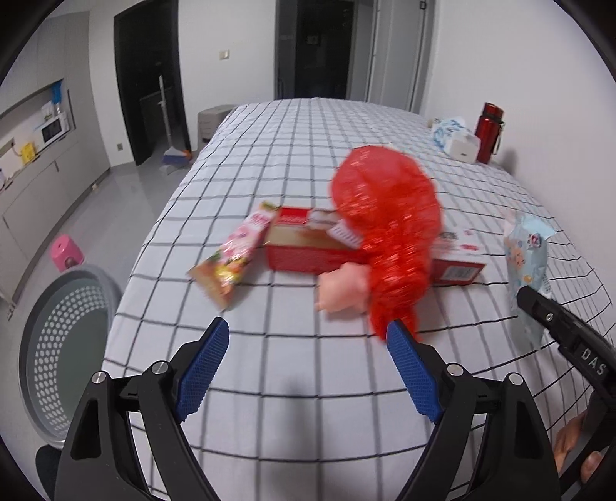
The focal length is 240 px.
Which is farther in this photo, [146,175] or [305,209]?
[146,175]

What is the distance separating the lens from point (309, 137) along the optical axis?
0.468m

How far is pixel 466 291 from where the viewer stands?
0.204 metres

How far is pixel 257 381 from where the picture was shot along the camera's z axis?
0.479 feet

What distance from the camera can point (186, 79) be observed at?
150.5 cm

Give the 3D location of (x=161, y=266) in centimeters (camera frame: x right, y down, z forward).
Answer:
(-15.1, 0.9, 20.9)

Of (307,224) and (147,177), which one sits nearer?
(307,224)

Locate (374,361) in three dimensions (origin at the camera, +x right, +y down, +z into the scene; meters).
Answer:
(0.049, 0.077, 0.160)

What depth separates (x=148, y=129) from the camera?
209.3cm

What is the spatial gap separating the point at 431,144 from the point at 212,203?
573 millimetres

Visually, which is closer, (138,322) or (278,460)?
(278,460)

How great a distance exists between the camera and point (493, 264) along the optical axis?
9.15 inches

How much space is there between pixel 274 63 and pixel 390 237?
85.86 inches

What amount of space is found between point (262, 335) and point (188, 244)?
133 mm

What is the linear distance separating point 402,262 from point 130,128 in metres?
2.979

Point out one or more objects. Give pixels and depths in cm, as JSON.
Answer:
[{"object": "pink snack wrapper", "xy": [235, 258], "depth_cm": 19.8}, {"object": "open red cardboard box", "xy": [308, 247], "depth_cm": 19.0}, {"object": "red flask", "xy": [489, 131], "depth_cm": 44.3}, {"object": "tissue pack", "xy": [454, 135], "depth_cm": 43.8}, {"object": "crumpled red plastic bag", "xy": [385, 239], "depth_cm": 16.1}, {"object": "small pink plastic toy", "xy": [343, 285], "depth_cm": 17.3}]

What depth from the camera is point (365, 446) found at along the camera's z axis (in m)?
0.116

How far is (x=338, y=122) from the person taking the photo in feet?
1.889
